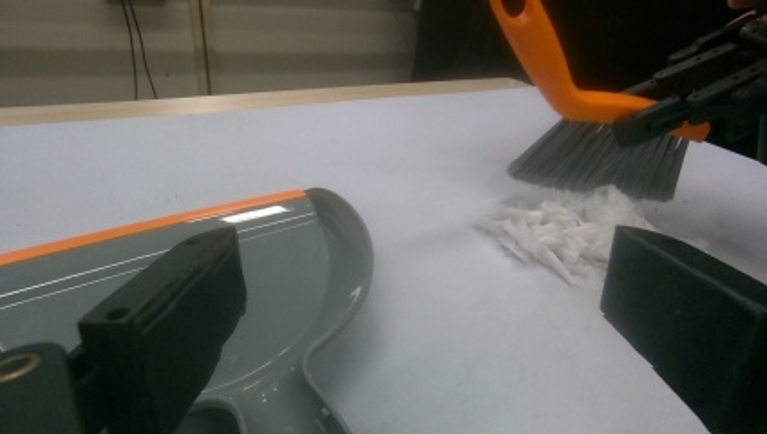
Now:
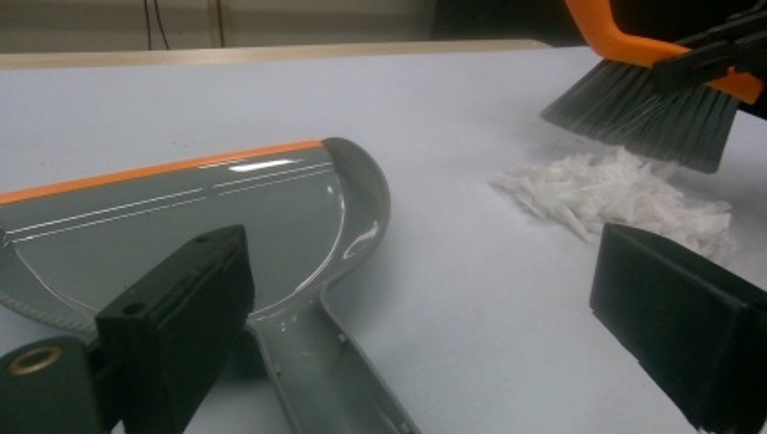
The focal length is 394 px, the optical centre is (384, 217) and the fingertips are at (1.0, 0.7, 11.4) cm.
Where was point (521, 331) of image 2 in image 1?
[511, 385]
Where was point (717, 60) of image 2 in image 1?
[673, 117]
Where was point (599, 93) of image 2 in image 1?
[565, 150]
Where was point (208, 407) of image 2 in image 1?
out of view
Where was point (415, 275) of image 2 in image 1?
[401, 330]
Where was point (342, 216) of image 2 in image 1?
[327, 268]
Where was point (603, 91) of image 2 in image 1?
[568, 148]
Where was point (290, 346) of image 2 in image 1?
[271, 419]
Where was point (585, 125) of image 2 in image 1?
[553, 179]
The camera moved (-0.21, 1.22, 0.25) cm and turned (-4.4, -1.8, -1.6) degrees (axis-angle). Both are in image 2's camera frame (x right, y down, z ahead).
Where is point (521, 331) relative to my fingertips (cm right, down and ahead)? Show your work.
In image 1: (511, 385)
Lens distortion: small
Corrected for the turn = (511, 385) rotated by (4.4, 1.8, 1.6) degrees = (517, 355)
Disparity in y = 355 - 331 = 24 px
Pixels from centre = 355 - 217 = 138 px
Depth = (focal length × move down - pixels from centre × move ahead) / disparity = (394 × 1.22 - 138 × 0.25) / 24 = (480.68 - 34.5) / 24 = 446.18 / 24 = 18.6 cm
Right of the camera = (x - centre x) × depth / focal length = (521 - 384) × 18.6 / 394 = 6.5 cm
Down from the camera = (y - centre y) × depth / focal length = (331 - 217) × 18.6 / 394 = 5.4 cm
Offset = (right, down, depth) - fingertips = (6.5, 5.4, 18.6) - (1.0, 0.7, 11.4) = (5.5, 4.7, 7.2) cm
If I closed now, would that point be between the fingertips? no
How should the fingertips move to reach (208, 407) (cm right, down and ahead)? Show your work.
In image 1: out of view, so can't triangulate
Estimated depth ≈ 14.0 cm
Right of the camera = (x - centre x) × depth / focal length = (208 - 384) × 14.0 / 394 = -6.3 cm
Down from the camera = (y - centre y) × depth / focal length = (407 - 217) × 14.0 / 394 = 6.8 cm
Offset = (right, down, depth) - fingertips = (-6.3, 6.8, 14.0) - (1.0, 0.7, 11.4) = (-7.3, 6.1, 2.6) cm
If I closed now, would that point be between the fingertips? no
